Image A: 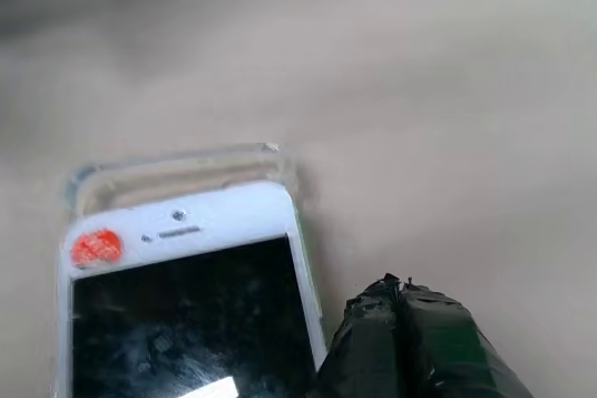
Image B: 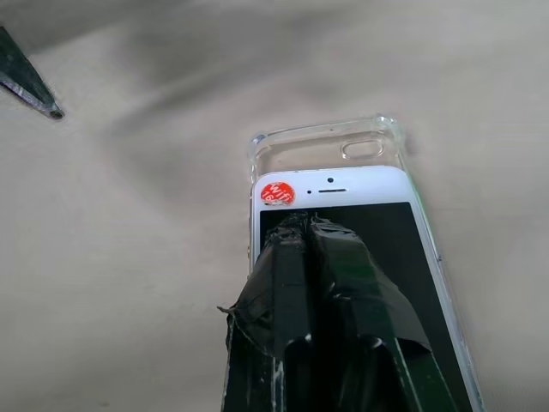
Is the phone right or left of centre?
Right
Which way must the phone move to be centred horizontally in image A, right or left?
Right
